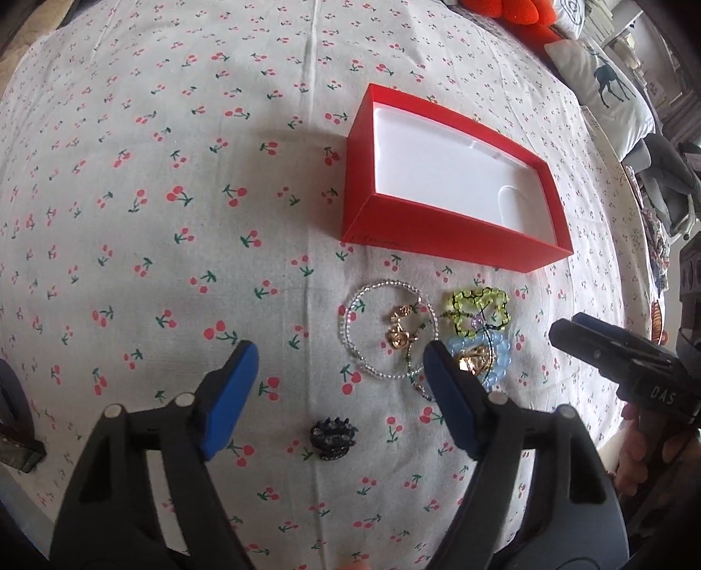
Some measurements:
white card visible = NO
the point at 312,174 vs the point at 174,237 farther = The point at 312,174
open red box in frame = YES
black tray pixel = Not found
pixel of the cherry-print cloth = 175,197
